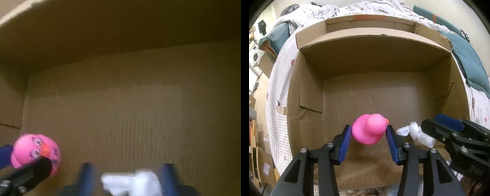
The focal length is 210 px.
Query: depth from camera for pixel <120, 68>
Result: The camera is 8.6 inches from pixel <120, 68>.
Query: Work out which of pixel <170, 55> and pixel <59, 134> is closer to the camera.
Result: pixel <170, 55>
Query: Say the depth of pixel <131, 126>.
Result: The camera is 7.6 inches from pixel <131, 126>.
